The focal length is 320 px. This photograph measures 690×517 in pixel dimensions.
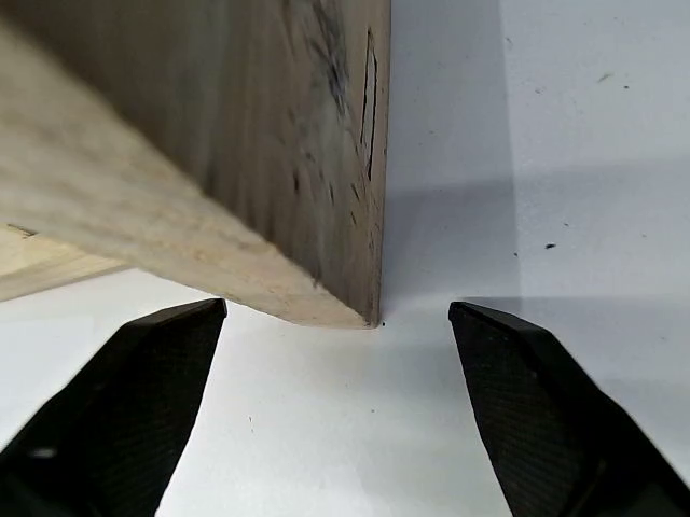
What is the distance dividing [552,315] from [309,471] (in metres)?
0.09

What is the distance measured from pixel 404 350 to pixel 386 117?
0.09 metres

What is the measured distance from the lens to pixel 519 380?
0.06m

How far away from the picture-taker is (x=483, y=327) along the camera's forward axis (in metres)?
0.08

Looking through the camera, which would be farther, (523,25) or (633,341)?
(523,25)

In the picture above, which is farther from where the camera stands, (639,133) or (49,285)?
(49,285)

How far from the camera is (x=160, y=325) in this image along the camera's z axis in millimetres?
69

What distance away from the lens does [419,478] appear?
98mm

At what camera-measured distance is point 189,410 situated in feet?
0.26

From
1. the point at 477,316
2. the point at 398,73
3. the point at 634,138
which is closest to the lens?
the point at 477,316

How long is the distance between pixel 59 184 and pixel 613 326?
126 millimetres

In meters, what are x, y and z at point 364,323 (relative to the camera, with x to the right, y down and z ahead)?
(0.006, 0.013, 0.100)

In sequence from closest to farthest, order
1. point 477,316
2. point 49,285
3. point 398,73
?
point 477,316 → point 398,73 → point 49,285

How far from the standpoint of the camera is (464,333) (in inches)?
3.35

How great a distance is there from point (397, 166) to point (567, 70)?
6.5 centimetres

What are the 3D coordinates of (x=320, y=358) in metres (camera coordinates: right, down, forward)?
(-0.009, 0.027, 0.116)

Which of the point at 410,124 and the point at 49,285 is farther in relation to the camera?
the point at 49,285

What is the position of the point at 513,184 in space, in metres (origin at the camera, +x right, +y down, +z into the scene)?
(0.056, -0.033, 0.109)

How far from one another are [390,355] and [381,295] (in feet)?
0.07

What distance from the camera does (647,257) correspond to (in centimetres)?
9.4

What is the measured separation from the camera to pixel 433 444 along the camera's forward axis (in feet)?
0.32

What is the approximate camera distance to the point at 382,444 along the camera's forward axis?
10.4 centimetres
